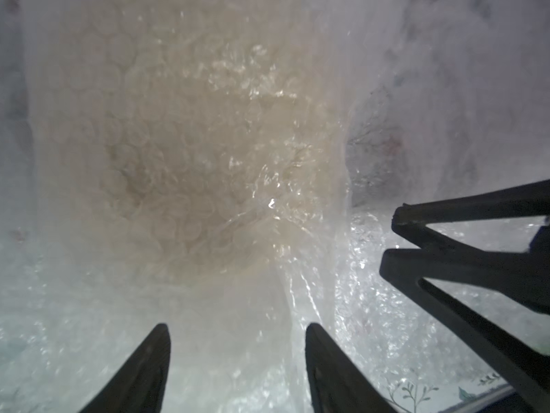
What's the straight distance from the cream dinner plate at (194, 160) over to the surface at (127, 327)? They're about 0.097 m apart.
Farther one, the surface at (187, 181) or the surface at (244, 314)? It would be the surface at (244, 314).
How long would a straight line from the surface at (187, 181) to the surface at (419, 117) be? They're about 0.144 m apart.
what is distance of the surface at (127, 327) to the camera Estimated at 0.122 m.
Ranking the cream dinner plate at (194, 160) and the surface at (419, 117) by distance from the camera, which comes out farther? The surface at (419, 117) is further.
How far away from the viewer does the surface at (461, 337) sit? About 0.102 m.
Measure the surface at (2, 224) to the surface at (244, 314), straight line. I get 0.132 m.
